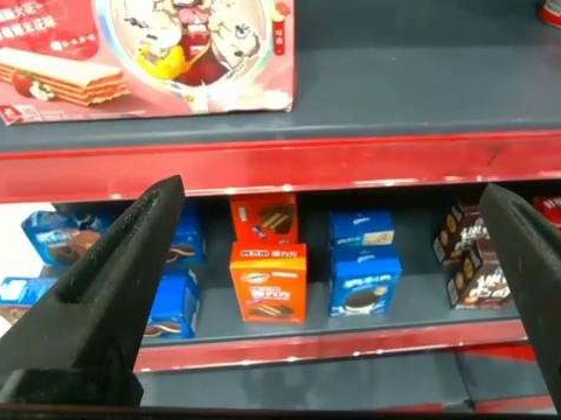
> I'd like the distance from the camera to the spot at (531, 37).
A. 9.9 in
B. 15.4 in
B
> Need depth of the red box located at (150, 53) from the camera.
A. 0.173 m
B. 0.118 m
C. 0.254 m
C
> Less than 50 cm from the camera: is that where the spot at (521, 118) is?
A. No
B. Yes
B
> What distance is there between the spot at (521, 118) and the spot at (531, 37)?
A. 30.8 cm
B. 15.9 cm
B
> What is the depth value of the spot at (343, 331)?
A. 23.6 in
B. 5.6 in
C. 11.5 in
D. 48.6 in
A
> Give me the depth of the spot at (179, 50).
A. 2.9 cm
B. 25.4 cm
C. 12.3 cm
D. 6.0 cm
B
